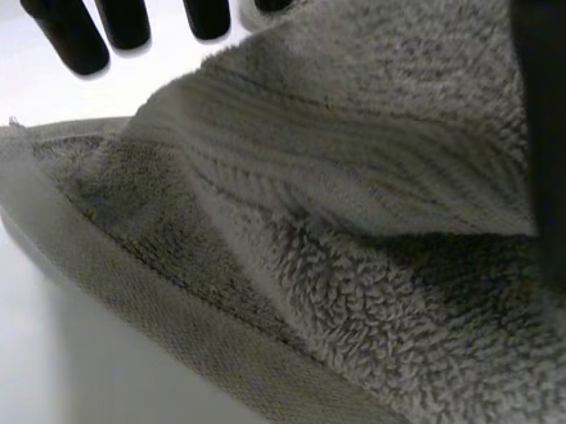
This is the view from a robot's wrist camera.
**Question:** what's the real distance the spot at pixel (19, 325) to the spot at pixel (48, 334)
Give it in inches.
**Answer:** 0.6in

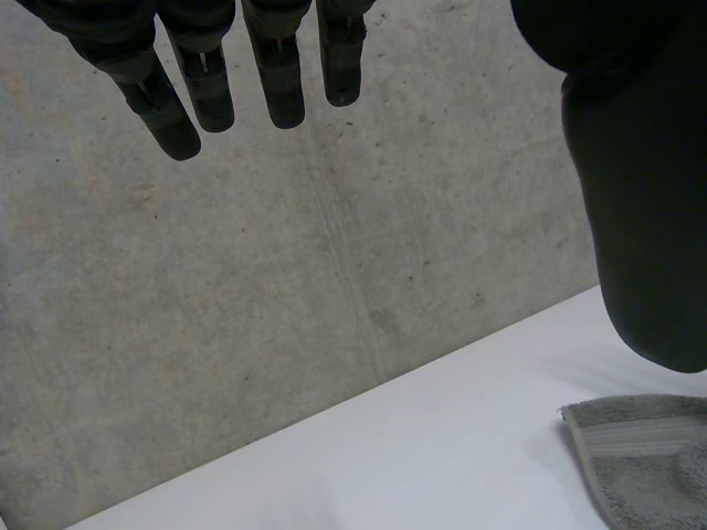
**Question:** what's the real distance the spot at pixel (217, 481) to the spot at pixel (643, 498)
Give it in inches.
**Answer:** 19.9in

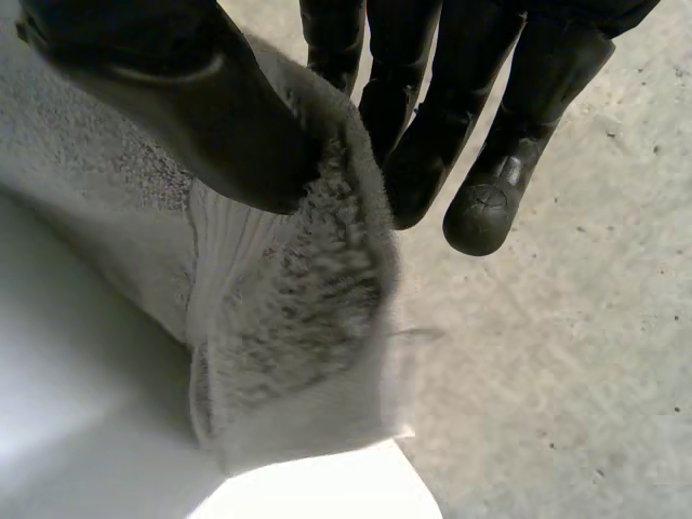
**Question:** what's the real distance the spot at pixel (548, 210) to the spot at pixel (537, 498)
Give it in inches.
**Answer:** 17.8in

